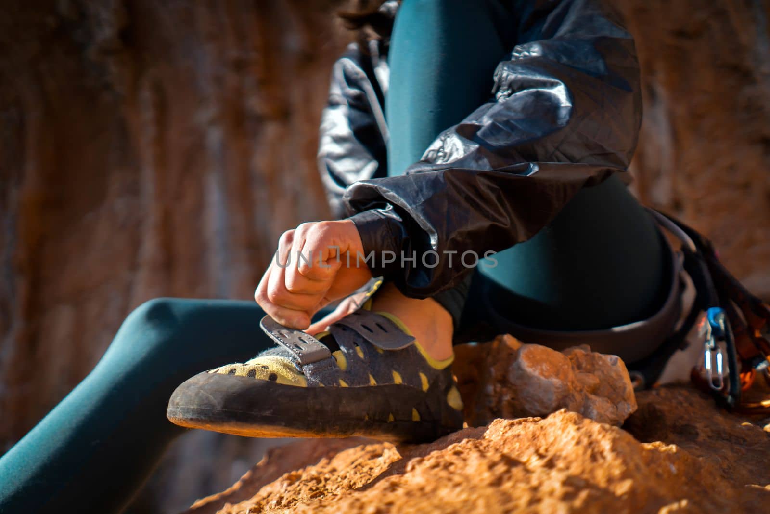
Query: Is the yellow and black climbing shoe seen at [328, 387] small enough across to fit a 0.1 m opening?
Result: Yes
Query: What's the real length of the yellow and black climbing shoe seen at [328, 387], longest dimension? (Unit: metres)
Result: 0.225
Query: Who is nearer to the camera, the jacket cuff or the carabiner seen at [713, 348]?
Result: jacket cuff
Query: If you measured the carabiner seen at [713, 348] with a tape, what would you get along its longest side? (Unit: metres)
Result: 0.081
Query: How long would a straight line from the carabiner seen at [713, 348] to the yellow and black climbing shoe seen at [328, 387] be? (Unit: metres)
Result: 0.389
